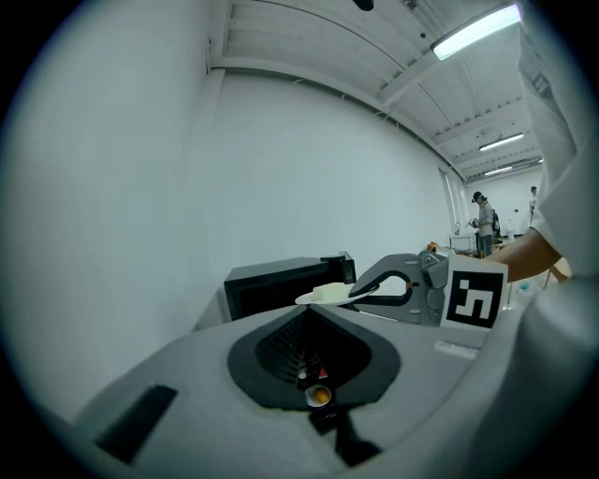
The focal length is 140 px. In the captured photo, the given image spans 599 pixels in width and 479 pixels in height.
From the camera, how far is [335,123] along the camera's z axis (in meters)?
1.082

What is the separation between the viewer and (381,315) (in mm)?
170

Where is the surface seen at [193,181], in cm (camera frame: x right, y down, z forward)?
(-59.8, -31.6, 63.8)

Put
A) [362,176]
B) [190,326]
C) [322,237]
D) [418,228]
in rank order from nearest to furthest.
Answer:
[190,326], [322,237], [362,176], [418,228]

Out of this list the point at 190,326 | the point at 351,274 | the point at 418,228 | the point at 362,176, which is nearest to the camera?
the point at 351,274

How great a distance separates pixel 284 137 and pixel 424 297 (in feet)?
3.681

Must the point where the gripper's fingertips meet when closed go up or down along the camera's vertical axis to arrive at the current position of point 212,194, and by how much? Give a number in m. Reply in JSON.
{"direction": "up", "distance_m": 0.295}

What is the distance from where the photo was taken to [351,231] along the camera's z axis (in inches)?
40.35

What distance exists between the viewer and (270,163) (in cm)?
82.7

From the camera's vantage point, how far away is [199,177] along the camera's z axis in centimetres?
65.4

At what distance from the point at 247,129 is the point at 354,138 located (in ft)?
3.179

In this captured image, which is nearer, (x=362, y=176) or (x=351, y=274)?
(x=351, y=274)

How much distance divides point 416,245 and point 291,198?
1580 millimetres

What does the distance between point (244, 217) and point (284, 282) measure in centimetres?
48.9

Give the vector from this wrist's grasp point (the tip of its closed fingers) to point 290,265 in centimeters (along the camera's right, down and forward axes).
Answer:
(-4.9, 5.0, 41.8)

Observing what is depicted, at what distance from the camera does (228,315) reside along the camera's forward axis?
0.663 m

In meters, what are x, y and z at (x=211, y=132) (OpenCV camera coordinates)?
(-0.570, -0.675, 0.685)

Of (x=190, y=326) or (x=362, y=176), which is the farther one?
(x=362, y=176)

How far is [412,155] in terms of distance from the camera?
5.274 ft

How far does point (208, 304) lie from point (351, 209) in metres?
1.128

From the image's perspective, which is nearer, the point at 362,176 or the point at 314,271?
the point at 314,271

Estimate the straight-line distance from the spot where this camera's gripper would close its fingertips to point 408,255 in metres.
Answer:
0.144

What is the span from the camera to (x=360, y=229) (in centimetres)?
106.5

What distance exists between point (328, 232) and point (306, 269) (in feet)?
1.763

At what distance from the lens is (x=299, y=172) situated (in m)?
0.897

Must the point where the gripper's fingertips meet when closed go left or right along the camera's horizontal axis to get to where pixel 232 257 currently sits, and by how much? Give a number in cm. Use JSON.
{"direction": "left", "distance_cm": 37.6}

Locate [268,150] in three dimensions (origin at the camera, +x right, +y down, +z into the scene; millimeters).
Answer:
(-218, -577, 826)
